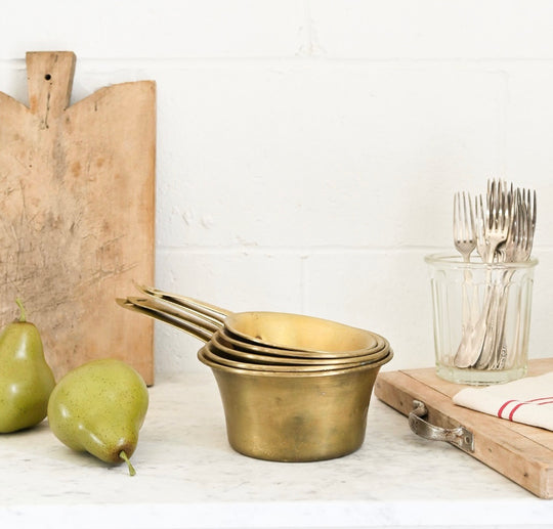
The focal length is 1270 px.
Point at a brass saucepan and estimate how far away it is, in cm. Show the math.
Pixel: (240, 354)
Endpoints: (119, 303), (383, 356)
Apparent span = √((383 - 119)² + (356 - 303)²) = 269 px
Actual span ≈ 24.3 cm
Depth = focal length × actual span / apparent span = 1270 × 24.3 / 269 = 114.7 cm
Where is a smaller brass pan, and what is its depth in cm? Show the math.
Pixel: (280, 327)
Endpoints: (138, 287), (374, 346)
Apparent span = √((374 - 138)² + (346 - 287)²) = 243 px
Actual span ≈ 22.3 cm
Depth = focal length × actual span / apparent span = 1270 × 22.3 / 243 = 116.5 cm
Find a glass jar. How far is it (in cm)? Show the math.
Pixel: (480, 318)
Endpoints: (475, 259), (486, 384)
Apparent span = √((486 - 475)² + (384 - 259)²) = 125 px
Actual span ≈ 12.4 cm
Depth = focal length × actual span / apparent span = 1270 × 12.4 / 125 = 126.0 cm
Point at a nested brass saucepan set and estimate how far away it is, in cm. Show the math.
Pixel: (281, 375)
Endpoints: (119, 299), (365, 420)
Apparent span = √((365 - 119)² + (420 - 299)²) = 274 px
Actual span ≈ 23.3 cm
Depth = focal length × actual span / apparent span = 1270 × 23.3 / 274 = 108.0 cm
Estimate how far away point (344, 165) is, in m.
1.398
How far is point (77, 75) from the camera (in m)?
1.379
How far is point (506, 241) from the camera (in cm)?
125.0
